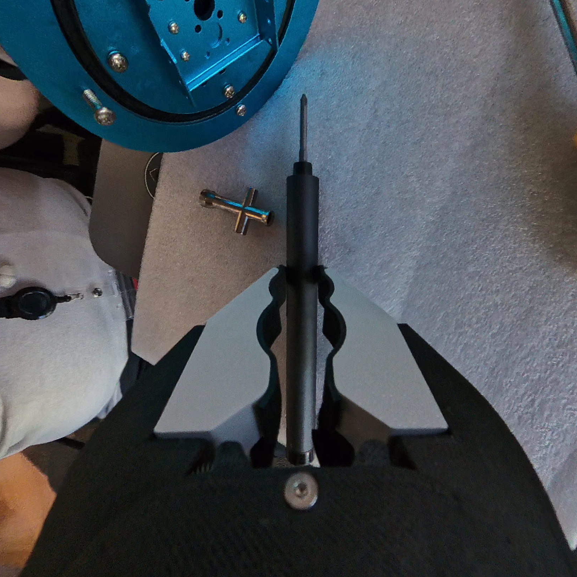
**Question:** which is deeper the spot at pixel [47, 75] or the spot at pixel [152, 181]
A) the spot at pixel [152, 181]
B) the spot at pixel [47, 75]
**Answer:** A

**Question:** which is deeper the spot at pixel [182, 119] or the spot at pixel [154, 63]
A) the spot at pixel [182, 119]
B) the spot at pixel [154, 63]
**Answer:** A

**Question:** which is deeper the spot at pixel [398, 371] or the spot at pixel [572, 366]
A) the spot at pixel [398, 371]
B) the spot at pixel [572, 366]
**Answer:** B

**Question:** please estimate depth for the spot at pixel [511, 96]
A) 235mm
B) 113mm
C) 26mm
D) 54mm
**Answer:** B

**Question:** Find the distance between the spot at pixel [154, 63] and the spot at pixel [47, 75].
A) 64mm
B) 123mm
C) 33mm
**Answer:** C

**Question:** how far is the spot at pixel [152, 181] from the spot at pixel [511, 96] in real life
A) 54mm
B) 390mm
C) 105mm
D) 202mm
**Answer:** D

